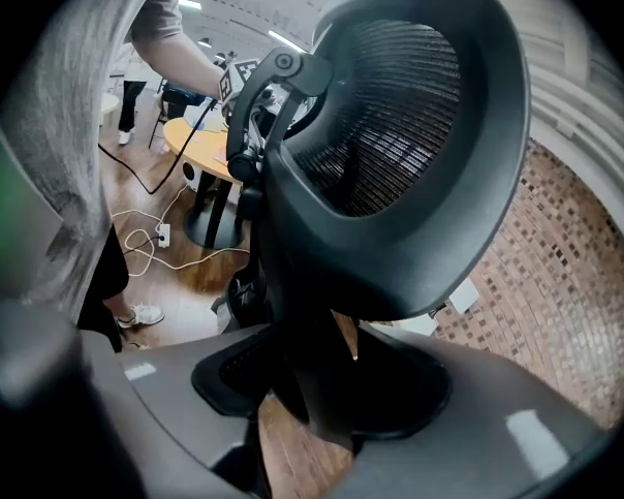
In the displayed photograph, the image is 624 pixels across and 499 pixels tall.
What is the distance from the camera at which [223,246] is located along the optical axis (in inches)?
49.33

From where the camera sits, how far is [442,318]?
914 millimetres

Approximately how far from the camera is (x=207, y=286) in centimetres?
98.0

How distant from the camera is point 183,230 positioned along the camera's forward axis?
1.10 m

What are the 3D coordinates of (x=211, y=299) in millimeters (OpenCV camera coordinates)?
(-693, 338, 947)

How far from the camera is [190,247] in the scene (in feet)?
3.50

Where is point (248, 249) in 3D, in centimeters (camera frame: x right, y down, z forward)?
(-59.0, -0.1, 139.8)

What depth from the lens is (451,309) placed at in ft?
2.87

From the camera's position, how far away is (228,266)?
1.18m

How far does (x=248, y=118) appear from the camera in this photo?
23.5 centimetres

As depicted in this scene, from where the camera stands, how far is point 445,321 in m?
0.89
